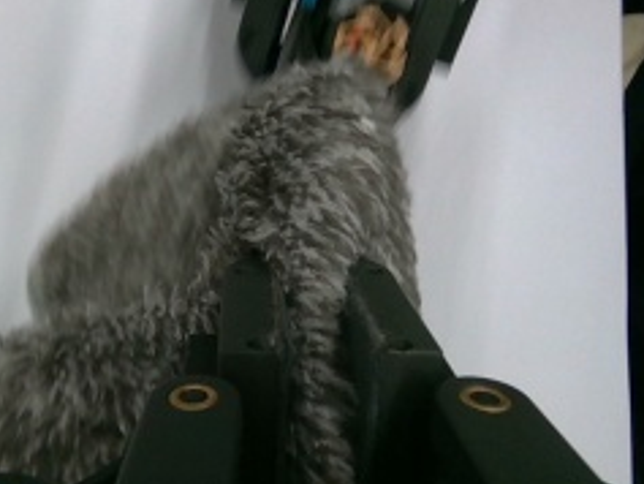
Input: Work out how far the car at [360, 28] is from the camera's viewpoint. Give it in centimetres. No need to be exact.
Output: Approximately 15 cm
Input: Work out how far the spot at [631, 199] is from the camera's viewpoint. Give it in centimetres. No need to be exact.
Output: Approximately 29 cm
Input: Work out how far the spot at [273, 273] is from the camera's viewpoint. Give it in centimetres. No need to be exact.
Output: Approximately 8 cm
